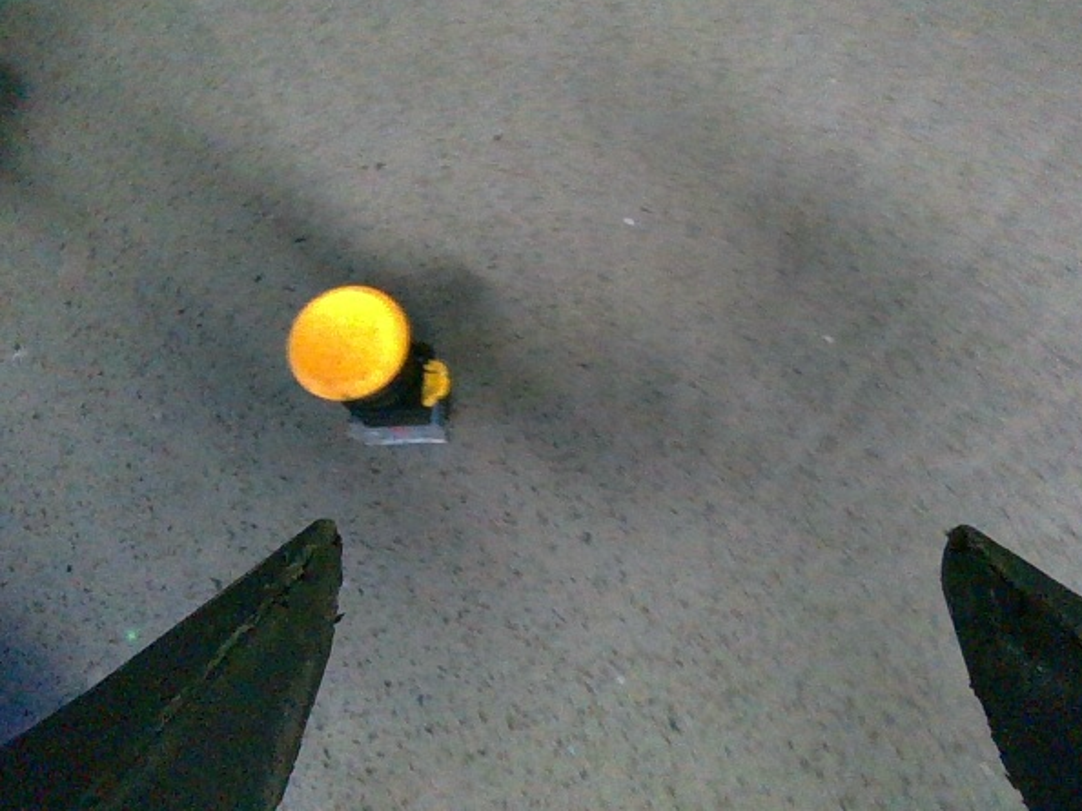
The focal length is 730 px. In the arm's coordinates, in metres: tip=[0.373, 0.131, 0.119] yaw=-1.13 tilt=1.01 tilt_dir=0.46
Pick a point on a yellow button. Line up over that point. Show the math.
Yellow button: pixel (350, 336)
Where the gripper would land: (616, 673)
Offset right in the picture ≈ -0.085 m
Offset up in the picture ≈ 0.091 m
Picture right, in the arm's axes = (cos(yaw), sin(yaw)) = (cos(-1.13), sin(-1.13)) = (0.427, -0.904)
Picture up, in the arm's axes = (-sin(yaw), cos(yaw)) = (0.904, 0.427)
Move = offset right * picture right + offset up * picture up = -0.085 * (0.427, -0.904) + 0.091 * (0.904, 0.427) = (0.046, 0.116) m
New position = tip + move = (0.373, 0.131) + (0.046, 0.116) = (0.419, 0.247) m
Distance to move = sqrt(0.046^2 + 0.116^2) = 0.125 m
Lined up already (within 0.02 m)? 0.125 >= 0.02, so no
